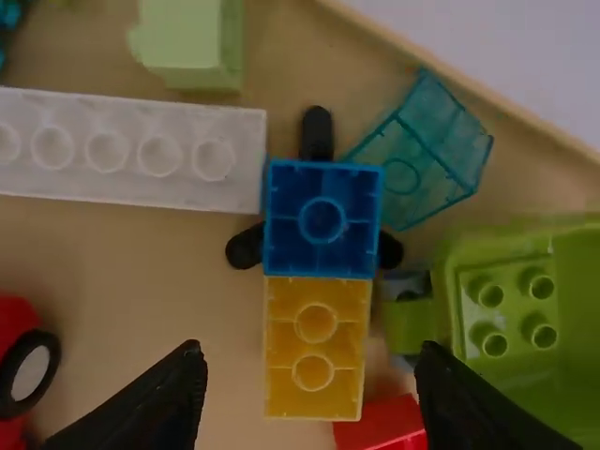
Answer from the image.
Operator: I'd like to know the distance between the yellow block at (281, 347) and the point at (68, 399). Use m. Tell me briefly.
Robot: The estimated distance from the point at (68, 399) to the yellow block at (281, 347) is 0.089 m.
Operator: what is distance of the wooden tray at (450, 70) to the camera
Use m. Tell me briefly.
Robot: In this image, the depth of the wooden tray at (450, 70) is roughly 0.118 m.
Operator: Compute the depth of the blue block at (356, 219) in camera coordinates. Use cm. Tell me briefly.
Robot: From where the picture was taken, the blue block at (356, 219) is about 10.3 cm away.
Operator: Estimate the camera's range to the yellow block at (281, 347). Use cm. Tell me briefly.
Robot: From the viewpoint of this photo, the yellow block at (281, 347) is 11.5 cm away.
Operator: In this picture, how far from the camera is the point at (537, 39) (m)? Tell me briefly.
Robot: Seen from the camera, the point at (537, 39) lies at a depth of 0.124 m.
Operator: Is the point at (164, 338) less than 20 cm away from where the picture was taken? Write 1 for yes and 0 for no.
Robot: 1
